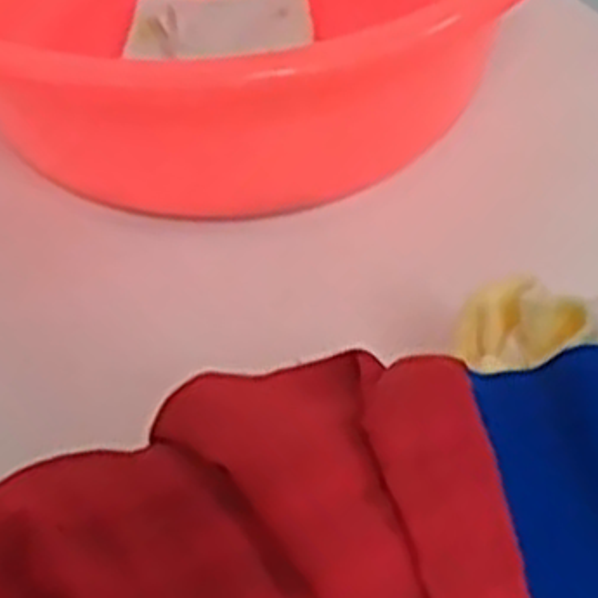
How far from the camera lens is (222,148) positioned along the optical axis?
38.3 centimetres

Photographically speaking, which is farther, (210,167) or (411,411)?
(210,167)

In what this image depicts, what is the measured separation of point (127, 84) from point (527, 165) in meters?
0.171

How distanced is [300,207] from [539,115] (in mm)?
98

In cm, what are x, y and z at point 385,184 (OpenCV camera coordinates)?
(3.1, -4.1, 44.1)

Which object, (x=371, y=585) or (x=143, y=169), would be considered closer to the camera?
(x=371, y=585)

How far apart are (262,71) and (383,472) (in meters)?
0.143

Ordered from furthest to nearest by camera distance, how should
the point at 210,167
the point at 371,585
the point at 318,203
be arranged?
the point at 318,203 → the point at 210,167 → the point at 371,585

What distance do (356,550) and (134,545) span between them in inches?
1.83

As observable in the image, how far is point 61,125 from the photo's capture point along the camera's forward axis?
383mm

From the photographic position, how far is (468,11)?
376mm

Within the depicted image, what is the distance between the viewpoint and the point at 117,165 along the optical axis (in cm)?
39.6

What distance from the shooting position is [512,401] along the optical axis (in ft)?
0.867

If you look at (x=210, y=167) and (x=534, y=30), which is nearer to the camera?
(x=210, y=167)

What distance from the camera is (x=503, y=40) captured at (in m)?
0.454

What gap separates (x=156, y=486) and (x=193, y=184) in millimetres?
157

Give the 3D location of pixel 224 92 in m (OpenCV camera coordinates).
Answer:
(-0.021, -0.058, 0.351)

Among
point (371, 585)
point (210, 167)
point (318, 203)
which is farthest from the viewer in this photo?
point (318, 203)

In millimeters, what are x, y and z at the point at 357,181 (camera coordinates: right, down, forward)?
(21, -41, 434)

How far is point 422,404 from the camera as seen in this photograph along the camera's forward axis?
25.5cm

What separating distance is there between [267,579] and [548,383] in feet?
0.243

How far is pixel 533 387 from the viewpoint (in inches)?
10.55

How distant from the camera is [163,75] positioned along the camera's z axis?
1.117 ft
